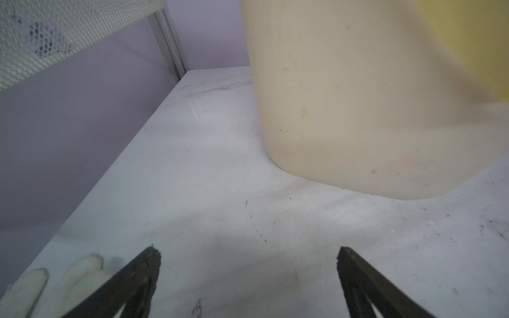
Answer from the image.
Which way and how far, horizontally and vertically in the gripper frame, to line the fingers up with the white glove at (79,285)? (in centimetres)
In the gripper frame, pointing the fingers straight at the white glove at (79,285) calls for a shift of 13.9 cm to the left and 6.8 cm down.
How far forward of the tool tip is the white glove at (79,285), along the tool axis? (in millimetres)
The approach-axis offset between the TCP and the white glove at (79,285) is 28 mm.
